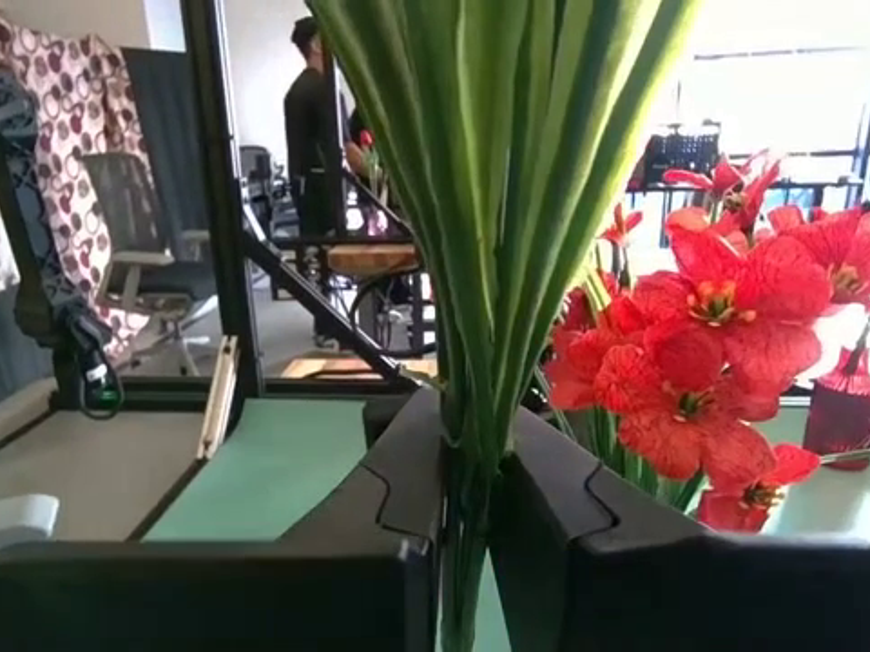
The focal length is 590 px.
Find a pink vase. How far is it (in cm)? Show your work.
Pixel: (843, 422)
Edges: (838, 452), (858, 348)
Apparent span = √((858 − 838)² + (452 − 348)²) = 106 px
Real span ≈ 10.5 cm
Depth = focal length × real span ÷ apparent span = 590 × 10.5 ÷ 106 = 58.4 cm
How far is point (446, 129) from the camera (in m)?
0.074
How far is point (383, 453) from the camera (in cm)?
7.7
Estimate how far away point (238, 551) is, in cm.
3.6
